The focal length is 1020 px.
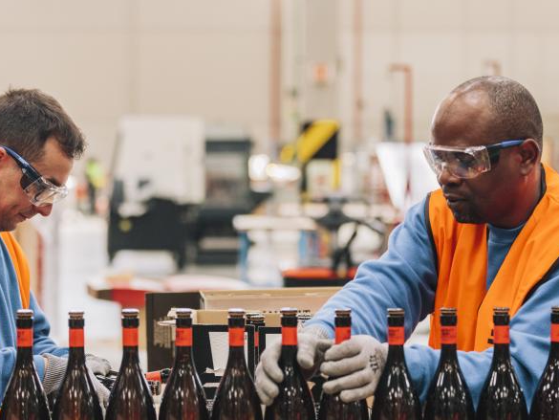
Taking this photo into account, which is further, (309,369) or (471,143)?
(471,143)

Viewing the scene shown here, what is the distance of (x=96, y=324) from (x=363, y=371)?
8.04 m

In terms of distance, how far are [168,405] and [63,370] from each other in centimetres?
23

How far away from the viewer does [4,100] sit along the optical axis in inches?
96.2

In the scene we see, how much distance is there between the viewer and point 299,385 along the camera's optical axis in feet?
6.56

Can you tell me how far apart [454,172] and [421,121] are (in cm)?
2125

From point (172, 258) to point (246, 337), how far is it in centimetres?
1341

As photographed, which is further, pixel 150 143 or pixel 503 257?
pixel 150 143

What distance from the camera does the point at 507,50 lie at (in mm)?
23309

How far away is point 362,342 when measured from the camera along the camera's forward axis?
1.88m

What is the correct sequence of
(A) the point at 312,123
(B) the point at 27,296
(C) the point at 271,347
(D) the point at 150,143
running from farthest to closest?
(D) the point at 150,143 > (A) the point at 312,123 > (B) the point at 27,296 > (C) the point at 271,347

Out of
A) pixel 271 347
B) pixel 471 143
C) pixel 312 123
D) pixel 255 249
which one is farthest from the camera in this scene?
pixel 255 249

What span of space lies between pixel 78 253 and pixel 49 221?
31.6 feet

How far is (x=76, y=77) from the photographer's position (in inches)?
915

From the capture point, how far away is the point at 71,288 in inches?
502

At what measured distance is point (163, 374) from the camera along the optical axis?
101 inches

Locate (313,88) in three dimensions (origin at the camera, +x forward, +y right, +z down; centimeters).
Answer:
(1143, 39, -136)

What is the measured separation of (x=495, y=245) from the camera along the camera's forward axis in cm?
246

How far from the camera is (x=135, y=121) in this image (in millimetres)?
14036

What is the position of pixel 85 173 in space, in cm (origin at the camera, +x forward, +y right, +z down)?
(2299, -436, -82)

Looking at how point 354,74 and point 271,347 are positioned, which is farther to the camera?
point 354,74

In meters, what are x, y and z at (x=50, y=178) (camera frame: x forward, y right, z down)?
(2.43, -0.54, -0.07)

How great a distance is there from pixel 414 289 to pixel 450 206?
0.31 m
